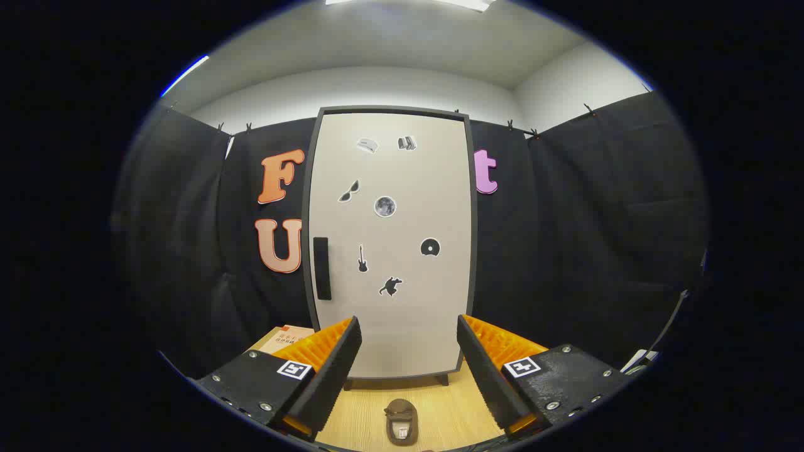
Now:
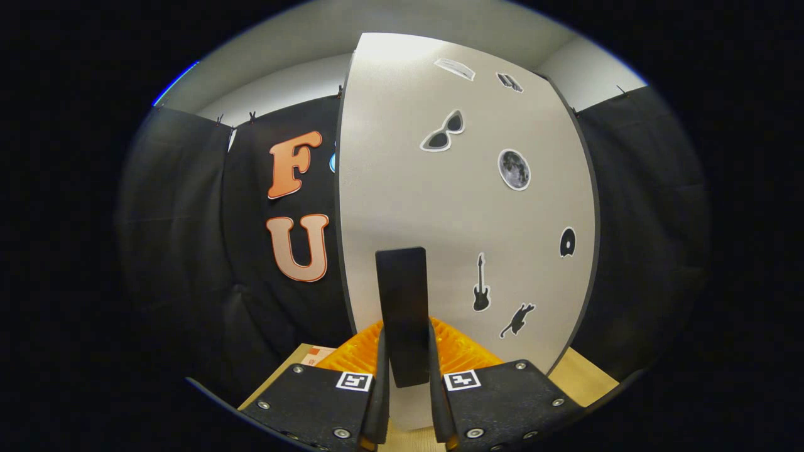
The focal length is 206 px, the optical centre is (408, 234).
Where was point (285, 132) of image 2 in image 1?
[275, 147]
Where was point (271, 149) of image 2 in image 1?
[263, 161]
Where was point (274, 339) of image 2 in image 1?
[251, 320]
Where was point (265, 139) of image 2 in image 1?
[258, 151]
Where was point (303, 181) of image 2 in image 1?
[286, 192]
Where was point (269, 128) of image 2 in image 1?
[262, 141]
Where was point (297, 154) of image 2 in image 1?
[283, 168]
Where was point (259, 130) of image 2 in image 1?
[253, 142]
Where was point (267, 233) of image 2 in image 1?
[255, 231]
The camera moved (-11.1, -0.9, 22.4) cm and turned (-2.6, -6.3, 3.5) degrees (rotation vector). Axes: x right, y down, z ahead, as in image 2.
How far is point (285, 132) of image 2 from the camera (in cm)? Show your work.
Match in image 1: (275, 147)
Lens distortion: too large to triangulate
Depth by eye ≈ 74.1 cm
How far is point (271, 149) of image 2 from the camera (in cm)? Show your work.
Match in image 1: (263, 161)
Lens distortion: too large to triangulate
Depth by eye ≈ 74.1 cm
